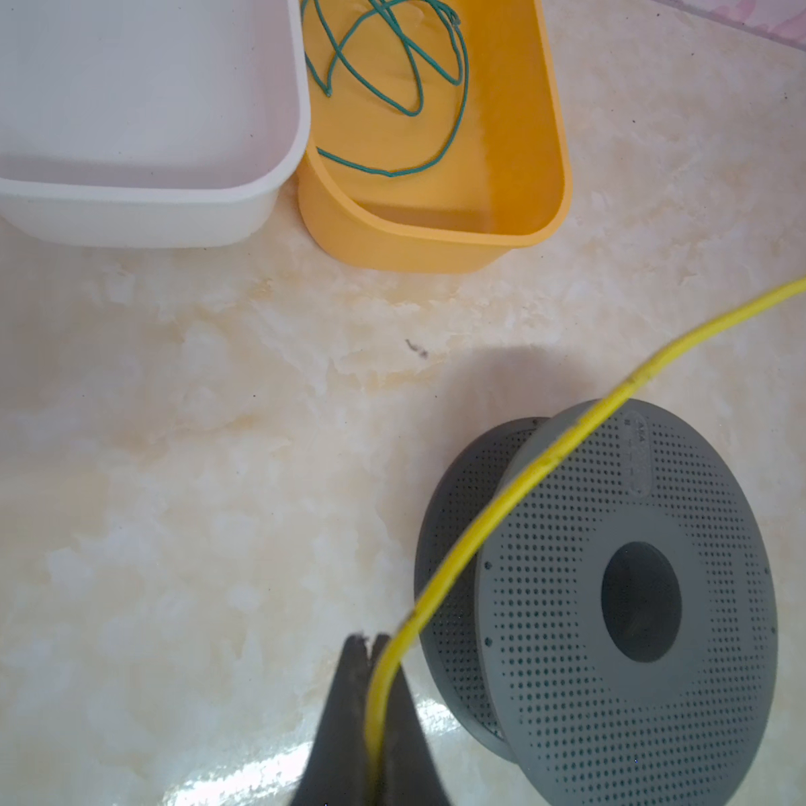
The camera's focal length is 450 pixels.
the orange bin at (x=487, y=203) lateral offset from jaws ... 91 mm right.
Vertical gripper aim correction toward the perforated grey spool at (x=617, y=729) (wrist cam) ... Down.
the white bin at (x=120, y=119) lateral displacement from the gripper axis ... 133 mm left.
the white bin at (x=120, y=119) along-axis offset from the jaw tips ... 232 mm.
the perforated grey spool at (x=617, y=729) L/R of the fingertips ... Right.
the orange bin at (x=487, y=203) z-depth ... 321 mm.
